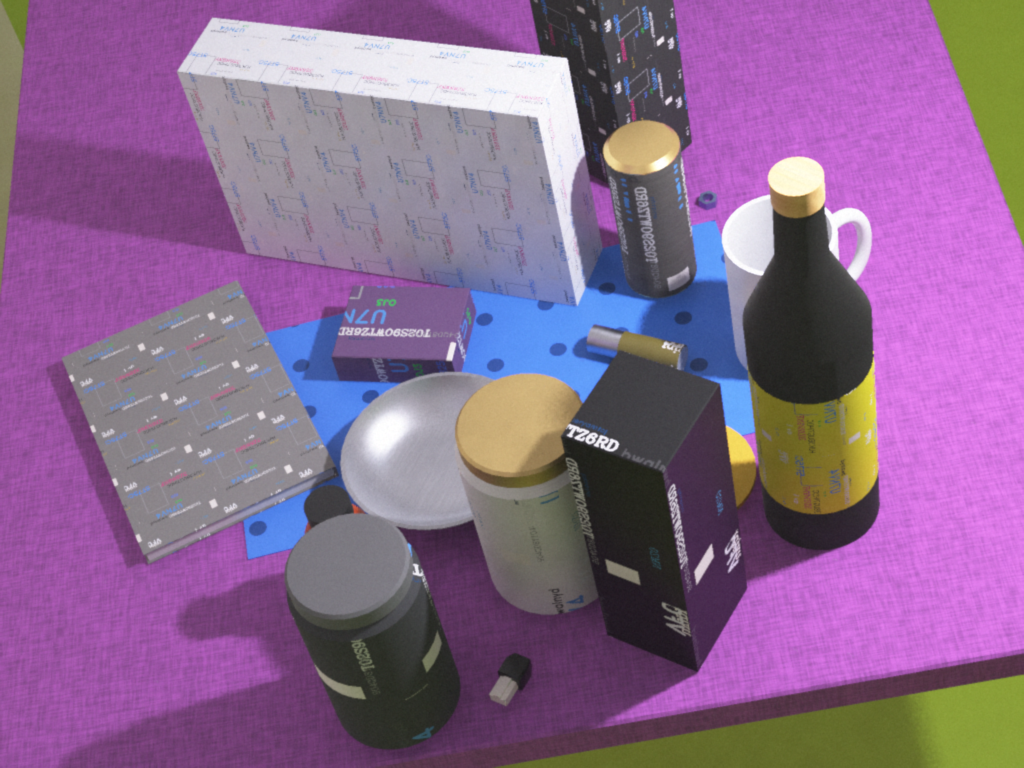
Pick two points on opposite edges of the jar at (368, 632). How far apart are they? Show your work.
True span ≈ 7.9 cm
Edges: (309, 653), (435, 609)
Span in the image = √((435 − 309)² + (653 − 609)²) = 133 px
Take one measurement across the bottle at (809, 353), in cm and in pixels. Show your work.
True span ≈ 7.4 cm
Edges: (746, 357), (873, 349)
Span in the image = √((873 − 746)² + (357 − 349)²) = 127 px
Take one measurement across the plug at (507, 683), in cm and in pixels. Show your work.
True span ≈ 3.4 cm
Edges: (497, 701), (524, 656)
Span in the image = √((524 − 497)² + (701 − 656)²) = 52 px
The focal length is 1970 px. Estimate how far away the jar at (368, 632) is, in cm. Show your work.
Depth = focal length × true span ÷ span in the image = 1970 × 7.9 ÷ 133 = 117.0 cm
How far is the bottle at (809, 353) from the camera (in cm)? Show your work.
Depth = focal length × true span ÷ span in the image = 1970 × 7.4 ÷ 127 = 114.8 cm
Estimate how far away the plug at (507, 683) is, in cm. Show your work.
Depth = focal length × true span ÷ span in the image = 1970 × 3.4 ÷ 52 = 128.8 cm
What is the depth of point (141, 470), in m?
1.40
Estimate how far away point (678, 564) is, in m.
1.15
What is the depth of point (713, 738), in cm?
201.9
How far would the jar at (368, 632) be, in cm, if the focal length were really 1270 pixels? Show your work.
Depth = focal length × true span ÷ span in the image = 1270 × 7.9 ÷ 133 = 75.4 cm
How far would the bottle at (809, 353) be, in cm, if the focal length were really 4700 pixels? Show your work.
Depth = focal length × true span ÷ span in the image = 4700 × 7.4 ÷ 127 = 273.9 cm
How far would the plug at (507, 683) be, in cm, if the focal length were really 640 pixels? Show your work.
Depth = focal length × true span ÷ span in the image = 640 × 3.4 ÷ 52 = 41.8 cm
